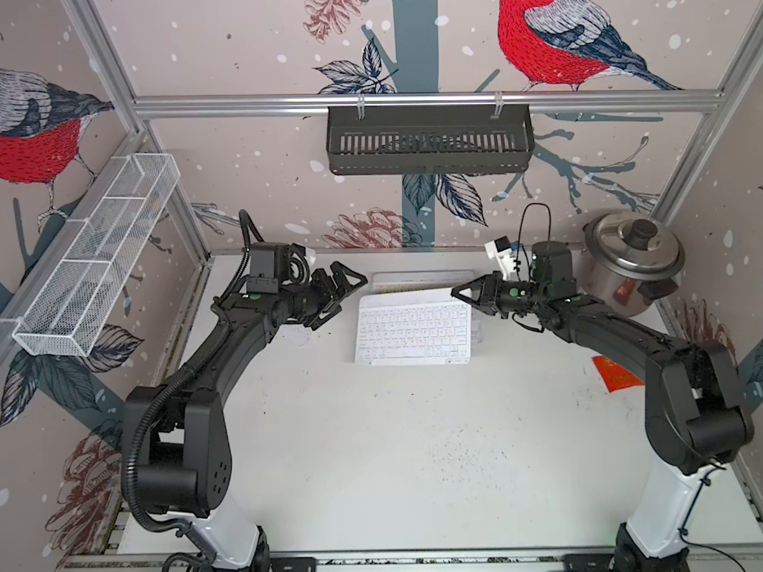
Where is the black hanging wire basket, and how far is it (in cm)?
(450, 138), 107.8 cm
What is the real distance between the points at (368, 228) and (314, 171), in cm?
21.4
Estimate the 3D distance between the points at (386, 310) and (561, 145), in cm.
54.9
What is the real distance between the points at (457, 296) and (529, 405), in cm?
27.9
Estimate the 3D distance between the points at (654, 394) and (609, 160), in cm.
71.7
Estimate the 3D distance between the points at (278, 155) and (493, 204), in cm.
53.7
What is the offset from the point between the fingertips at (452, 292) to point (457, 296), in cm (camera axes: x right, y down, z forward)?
0.7, 0.7, -1.5
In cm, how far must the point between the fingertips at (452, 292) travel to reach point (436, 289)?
3.1
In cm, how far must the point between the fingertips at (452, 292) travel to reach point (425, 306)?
6.0
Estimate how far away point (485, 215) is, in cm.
120.6
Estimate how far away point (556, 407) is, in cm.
94.7
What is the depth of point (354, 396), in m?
0.969
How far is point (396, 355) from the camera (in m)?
0.918
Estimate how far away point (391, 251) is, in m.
1.276
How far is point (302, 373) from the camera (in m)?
1.007
